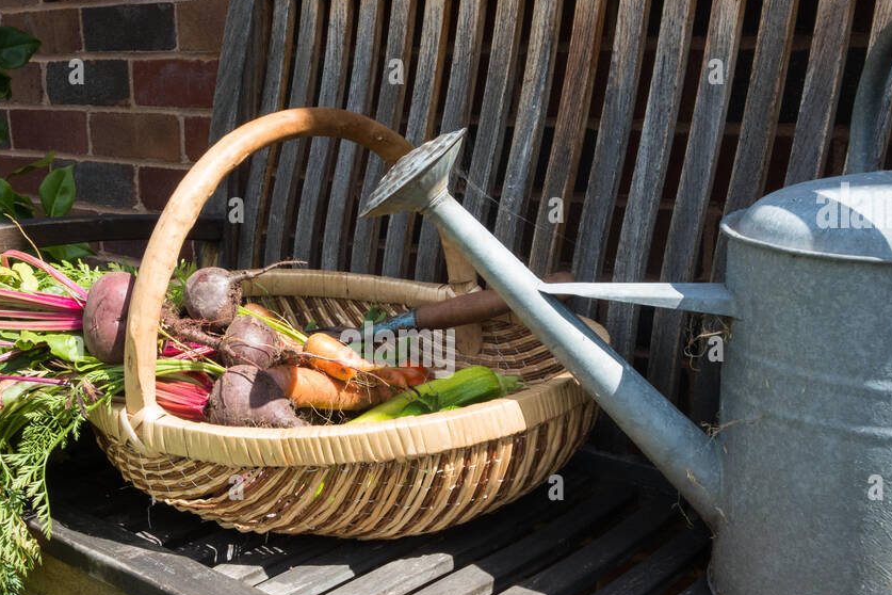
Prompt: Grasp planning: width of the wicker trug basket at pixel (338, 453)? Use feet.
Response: 1 foot

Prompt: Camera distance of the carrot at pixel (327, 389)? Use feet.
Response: 4 feet

